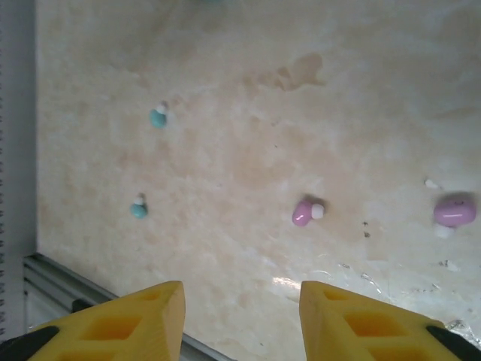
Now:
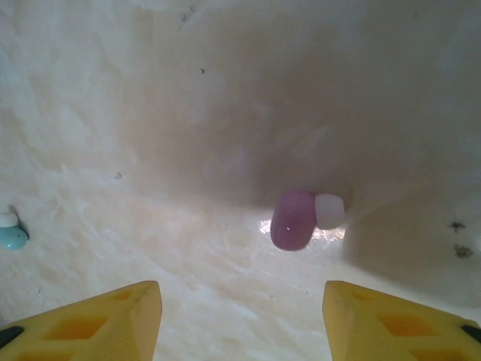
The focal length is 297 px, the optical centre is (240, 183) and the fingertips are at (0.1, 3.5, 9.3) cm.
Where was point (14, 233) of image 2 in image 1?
[141, 209]
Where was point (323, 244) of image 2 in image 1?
[313, 226]
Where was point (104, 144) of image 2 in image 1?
[217, 168]
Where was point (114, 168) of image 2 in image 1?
[218, 181]
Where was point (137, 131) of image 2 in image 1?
[237, 165]
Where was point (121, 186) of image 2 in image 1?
[219, 191]
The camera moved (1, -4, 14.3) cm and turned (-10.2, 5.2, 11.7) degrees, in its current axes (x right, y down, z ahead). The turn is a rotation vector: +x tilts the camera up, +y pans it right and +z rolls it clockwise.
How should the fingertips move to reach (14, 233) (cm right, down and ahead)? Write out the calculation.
In image 1: (141, 209)
Lens distortion: small
Without the rotation = (141, 209) rotated by (10.2, -5.2, -11.7) degrees = (113, 179)
Parallax in x = 113 − 14 = 99 px
Pixels from centre = 113 − 240 = -127 px
Depth = (focal length × move right − pixels from centre × move ahead) / parallax = (297 × 1 − (-127) × 14.3) / 99 = (297 − (-1816.1)) / 99 = 2113.1 / 99 = 21.3 cm
Right of the camera ≈ -16.4 cm
Down from the camera ≈ 3.6 cm
From the fingertips = (right, down, depth) − fingertips = (-16.4, 3.6, 21.3) − (0.1, 3.5, 9.3) = (-16.5, 0.1, 12.0) cm
If I closed now, would that point be between the fingertips? no
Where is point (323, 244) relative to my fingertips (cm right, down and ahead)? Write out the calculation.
In image 1: (313, 226)
Lens distortion: small
Without the rotation = (313, 226) rotated by (10.2, -5.2, -11.7) degrees = (286, 160)
Parallax in y = 160 − 244 = -84 px
Pixels from centre = 160 − 183 = -23 px
Depth = (focal length × move down − pixels from centre × move ahead) / parallax = (297 × (-4) − (-23) × 14.3) / (-84) = (-1188 − (-328.9)) / (-84) = -859.1 / (-84) = 10.2 cm
Right of the camera = (x − centre x) × depth / focal length = (323 − 240) × 10.2 / 297 = 2.9 cm
Down from the camera = (y − centre y) × depth / focal length = (244 − 183) × 10.2 / 297 = 2.1 cm
From the fingertips = (right, down, depth) − fingertips = (2.9, 2.1, 10.2) − (0.1, 3.5, 9.3) = (2.8, -1.4, 0.9) cm
If I closed now, would that point be between the fingertips? maybe
